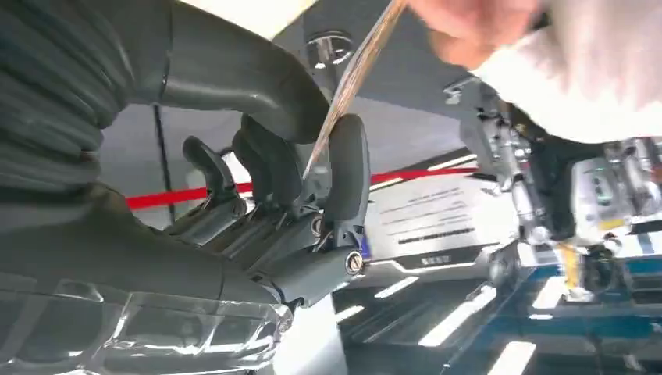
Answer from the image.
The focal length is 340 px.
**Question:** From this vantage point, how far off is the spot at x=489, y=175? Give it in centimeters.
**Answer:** 328.1 centimeters

